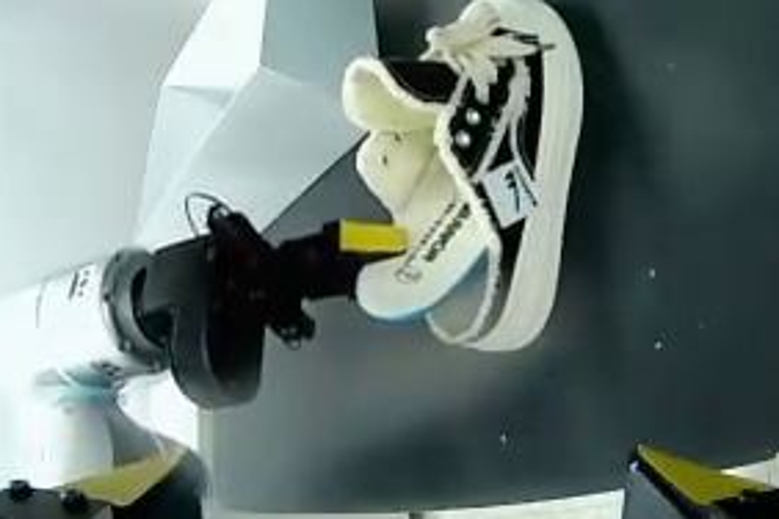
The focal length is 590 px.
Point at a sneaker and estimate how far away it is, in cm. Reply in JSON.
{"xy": [470, 150], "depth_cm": 33.0}
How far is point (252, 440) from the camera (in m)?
0.650
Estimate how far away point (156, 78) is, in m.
1.692
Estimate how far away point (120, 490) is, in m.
0.088
